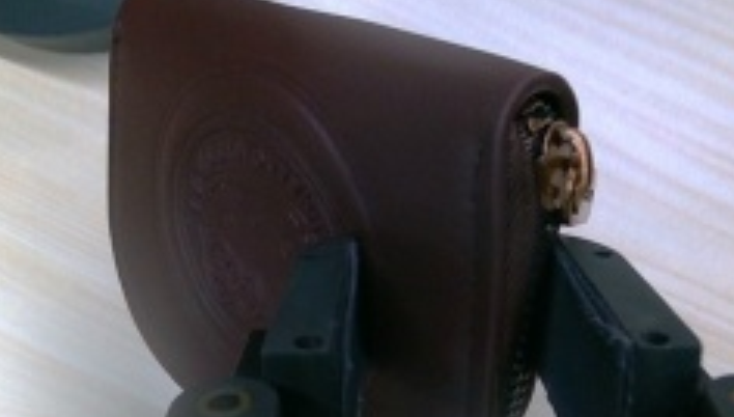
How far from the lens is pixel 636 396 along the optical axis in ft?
0.235

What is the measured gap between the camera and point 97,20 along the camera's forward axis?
0.238 m

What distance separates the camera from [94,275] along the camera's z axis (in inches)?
9.54

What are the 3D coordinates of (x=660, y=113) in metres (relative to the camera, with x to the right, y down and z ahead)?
(0.097, -0.031, 0.222)

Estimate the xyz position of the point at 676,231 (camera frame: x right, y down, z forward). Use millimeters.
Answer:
(104, 8, 223)

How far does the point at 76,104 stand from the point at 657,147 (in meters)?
0.199

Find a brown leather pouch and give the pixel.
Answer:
(325, 206)

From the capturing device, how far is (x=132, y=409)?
0.243 metres

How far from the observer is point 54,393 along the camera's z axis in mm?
245

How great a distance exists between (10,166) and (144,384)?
90 mm

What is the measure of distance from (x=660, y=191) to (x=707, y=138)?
0.023m

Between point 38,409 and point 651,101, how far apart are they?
0.241m

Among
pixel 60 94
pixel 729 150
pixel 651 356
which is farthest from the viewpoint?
pixel 60 94

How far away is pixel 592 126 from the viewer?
0.225m

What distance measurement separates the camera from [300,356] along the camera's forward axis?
0.231 ft

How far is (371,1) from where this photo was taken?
0.230m

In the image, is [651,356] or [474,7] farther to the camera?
[474,7]

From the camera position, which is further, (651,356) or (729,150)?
(729,150)
